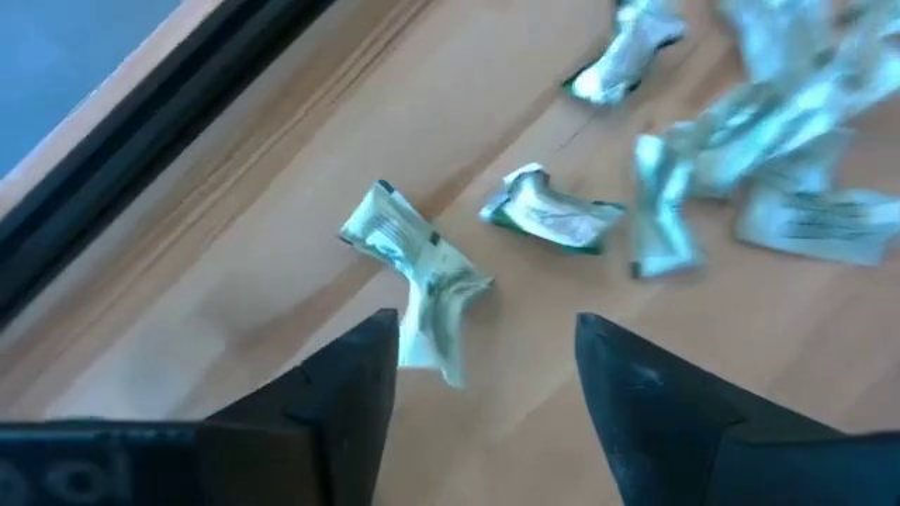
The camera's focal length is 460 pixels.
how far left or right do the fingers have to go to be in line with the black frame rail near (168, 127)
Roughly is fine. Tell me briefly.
Just about 0.13 m to the left.
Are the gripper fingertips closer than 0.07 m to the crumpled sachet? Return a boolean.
True
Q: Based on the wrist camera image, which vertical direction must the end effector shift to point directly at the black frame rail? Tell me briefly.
That's a move up.
